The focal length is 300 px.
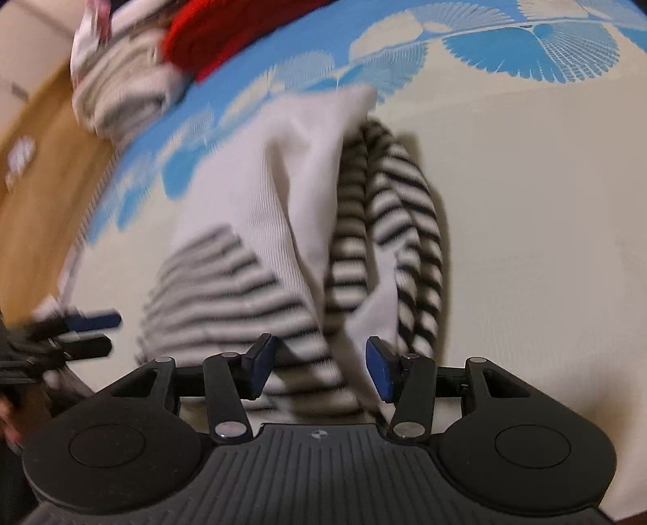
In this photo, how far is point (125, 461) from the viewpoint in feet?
0.137

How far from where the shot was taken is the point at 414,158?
0.869 feet

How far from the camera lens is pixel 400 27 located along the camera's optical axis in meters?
0.355

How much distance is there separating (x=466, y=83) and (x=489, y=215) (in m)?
0.175

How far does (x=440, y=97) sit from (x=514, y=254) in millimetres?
196

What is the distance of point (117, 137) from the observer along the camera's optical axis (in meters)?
0.984

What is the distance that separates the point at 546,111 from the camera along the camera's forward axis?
7.83 inches

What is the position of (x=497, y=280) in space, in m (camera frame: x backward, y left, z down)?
(-0.191, -0.126, 0.006)

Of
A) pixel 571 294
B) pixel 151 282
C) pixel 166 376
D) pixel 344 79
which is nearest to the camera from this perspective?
pixel 166 376

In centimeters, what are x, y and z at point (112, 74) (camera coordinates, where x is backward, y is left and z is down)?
(-72.6, 77.8, -73.0)

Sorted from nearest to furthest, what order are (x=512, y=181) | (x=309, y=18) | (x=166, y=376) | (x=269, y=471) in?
(x=269, y=471), (x=166, y=376), (x=512, y=181), (x=309, y=18)

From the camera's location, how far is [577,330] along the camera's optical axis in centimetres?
14.6

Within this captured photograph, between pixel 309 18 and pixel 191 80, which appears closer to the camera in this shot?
pixel 309 18

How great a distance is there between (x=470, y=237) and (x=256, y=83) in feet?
1.752

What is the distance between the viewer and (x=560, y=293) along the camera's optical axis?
16.1 centimetres

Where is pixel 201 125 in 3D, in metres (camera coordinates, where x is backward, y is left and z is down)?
(-0.583, 0.272, -0.330)

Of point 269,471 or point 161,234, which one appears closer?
point 269,471

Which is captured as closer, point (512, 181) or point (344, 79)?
point (512, 181)

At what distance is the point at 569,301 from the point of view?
0.155 metres

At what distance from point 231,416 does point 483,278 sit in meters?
0.195

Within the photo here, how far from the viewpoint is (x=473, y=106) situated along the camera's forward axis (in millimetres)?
246

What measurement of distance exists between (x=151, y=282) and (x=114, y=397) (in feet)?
1.499

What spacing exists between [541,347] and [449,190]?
14.7cm
